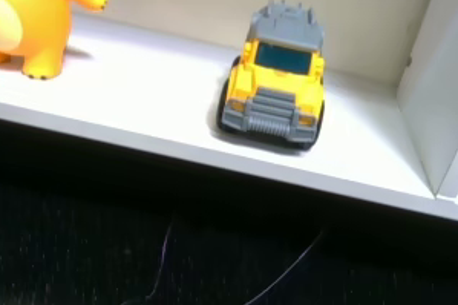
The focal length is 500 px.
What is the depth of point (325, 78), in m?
0.424
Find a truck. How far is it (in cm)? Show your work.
Pixel: (271, 100)
Edge pixels: (233, 61), (323, 82)
Apparent span = sqrt((323 - 233)^2 + (82 - 61)^2) = 92 px
Real span ≈ 5.3 cm
Distance from the camera = focal length * real span / apparent span = 500 * 5.3 / 92 = 28.8 cm
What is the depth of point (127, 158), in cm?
43.8
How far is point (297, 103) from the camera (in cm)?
27.2
